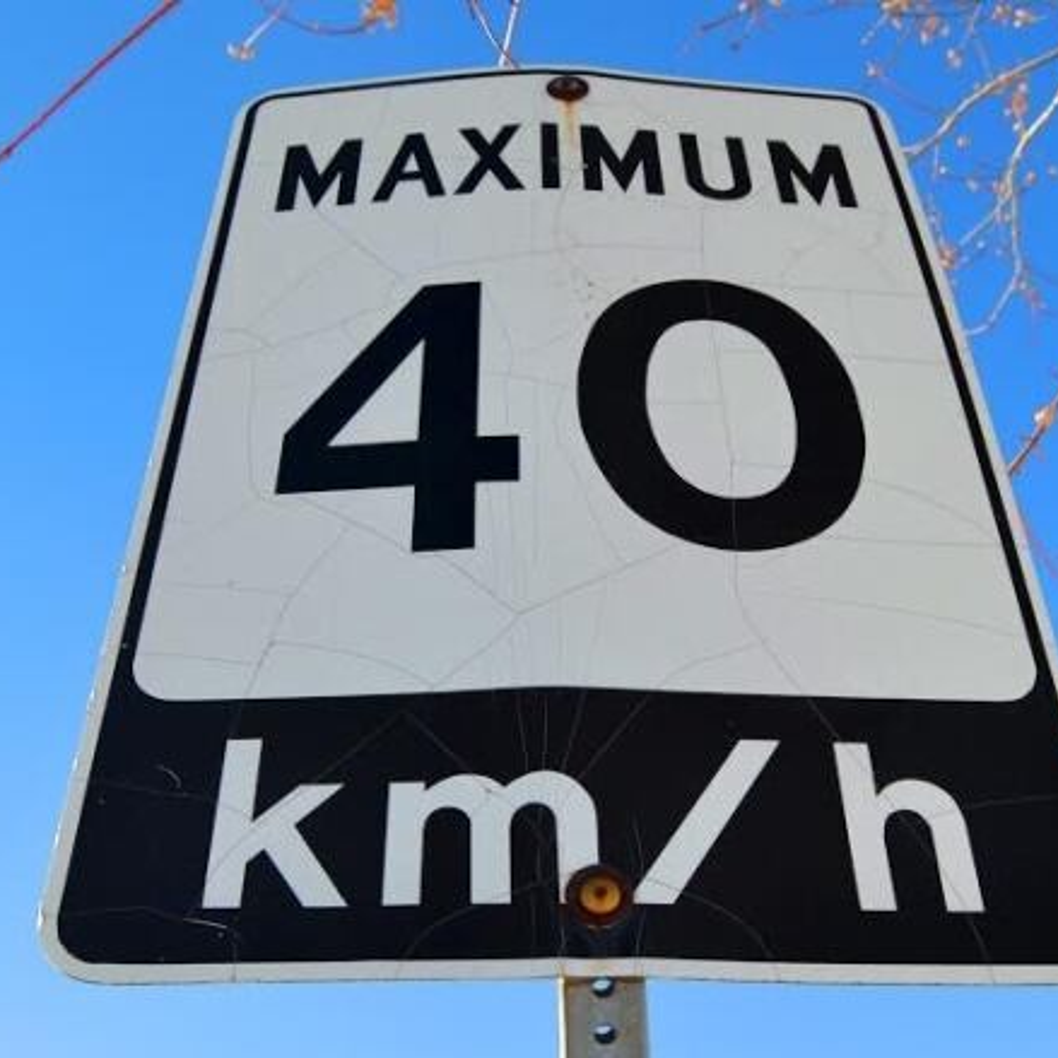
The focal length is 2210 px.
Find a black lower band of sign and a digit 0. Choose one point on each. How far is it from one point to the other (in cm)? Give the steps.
Black lower band of sign: pixel (637, 818), depth ≈ 134.1 cm
Digit 0: pixel (644, 454), depth ≈ 152.0 cm
Gap in the image plane ≈ 22.7 cm
Depth gap = 152.0 − 134.1 = 17.9 cm
Distance = √(gap in the image plane² + depth gap²) = √(22.7² + 17.9²) = 28.9 cm
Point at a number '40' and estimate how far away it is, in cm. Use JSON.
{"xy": [601, 420], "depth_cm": 153.3}
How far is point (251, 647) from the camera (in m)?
1.41
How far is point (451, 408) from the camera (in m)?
1.53
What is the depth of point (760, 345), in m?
1.60
